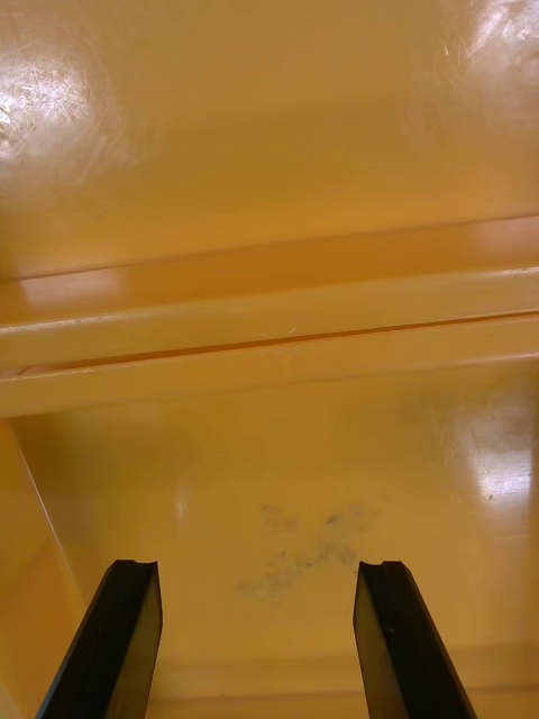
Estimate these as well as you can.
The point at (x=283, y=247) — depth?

18.3 centimeters

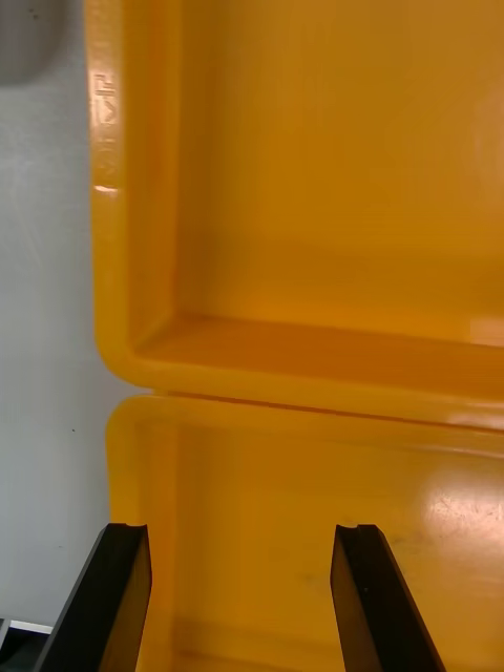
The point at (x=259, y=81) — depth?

20.9 centimeters

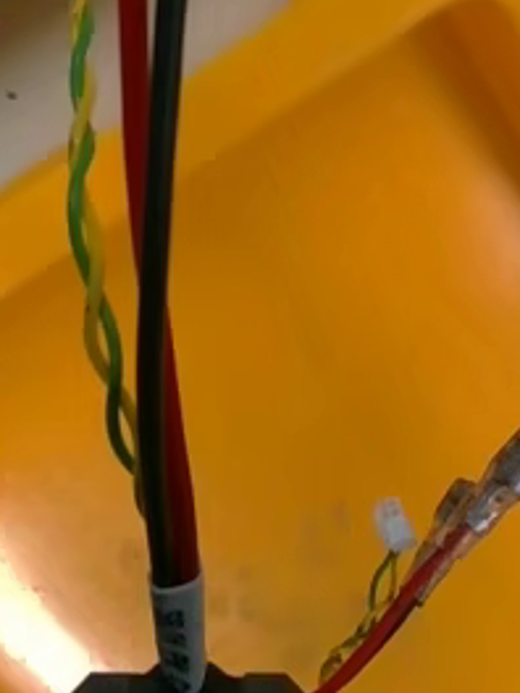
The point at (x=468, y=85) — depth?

25.0 centimeters

